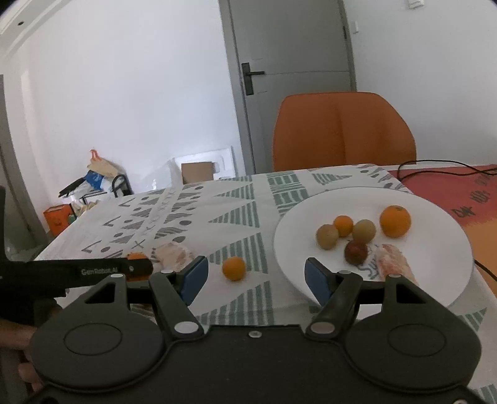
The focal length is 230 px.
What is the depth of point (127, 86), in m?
1.44
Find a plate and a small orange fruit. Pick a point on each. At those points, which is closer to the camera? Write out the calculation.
Plate: pixel (435, 280), depth: about 15.7 cm
Small orange fruit: pixel (234, 268), depth: about 22.7 cm
Depths: 15.7 < 22.7
Answer: plate
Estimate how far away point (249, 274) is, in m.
0.23
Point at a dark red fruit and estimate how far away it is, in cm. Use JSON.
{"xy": [356, 252], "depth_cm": 20.8}
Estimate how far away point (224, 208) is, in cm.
37.1
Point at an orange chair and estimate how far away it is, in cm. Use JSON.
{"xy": [342, 130], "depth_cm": 70.0}
